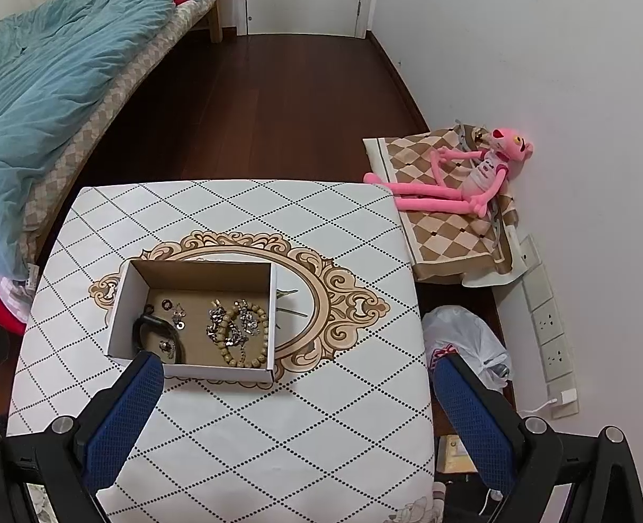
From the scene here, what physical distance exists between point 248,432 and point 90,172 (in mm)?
1301

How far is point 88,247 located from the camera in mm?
414

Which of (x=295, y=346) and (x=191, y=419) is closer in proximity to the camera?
(x=191, y=419)

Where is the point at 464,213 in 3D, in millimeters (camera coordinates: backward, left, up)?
(-809, -383, 127)

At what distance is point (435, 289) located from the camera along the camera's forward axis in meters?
0.900

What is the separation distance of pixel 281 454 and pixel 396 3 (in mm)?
2027

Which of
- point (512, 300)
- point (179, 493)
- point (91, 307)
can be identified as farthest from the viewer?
point (512, 300)

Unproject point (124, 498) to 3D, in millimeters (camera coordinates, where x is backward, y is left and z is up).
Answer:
(-248, 219, -273)

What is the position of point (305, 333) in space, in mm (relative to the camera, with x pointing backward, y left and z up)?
(-387, 18, -86)

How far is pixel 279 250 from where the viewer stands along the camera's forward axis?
0.444 m

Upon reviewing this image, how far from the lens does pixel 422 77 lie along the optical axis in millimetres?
1252

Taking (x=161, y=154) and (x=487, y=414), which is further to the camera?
(x=161, y=154)

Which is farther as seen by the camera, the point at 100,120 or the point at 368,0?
the point at 368,0

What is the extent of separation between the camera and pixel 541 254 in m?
0.653

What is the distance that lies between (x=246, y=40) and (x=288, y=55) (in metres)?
0.437

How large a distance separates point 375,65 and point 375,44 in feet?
0.963

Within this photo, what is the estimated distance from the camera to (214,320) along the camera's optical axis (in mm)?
375

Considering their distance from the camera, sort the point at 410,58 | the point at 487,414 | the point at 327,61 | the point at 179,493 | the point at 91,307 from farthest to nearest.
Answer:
the point at 327,61, the point at 410,58, the point at 91,307, the point at 179,493, the point at 487,414

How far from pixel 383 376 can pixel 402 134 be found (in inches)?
49.31

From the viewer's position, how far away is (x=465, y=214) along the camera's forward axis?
0.826 m

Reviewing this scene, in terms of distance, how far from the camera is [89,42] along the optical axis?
605 mm

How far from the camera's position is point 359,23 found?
1889mm

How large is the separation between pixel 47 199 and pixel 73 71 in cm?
34.5
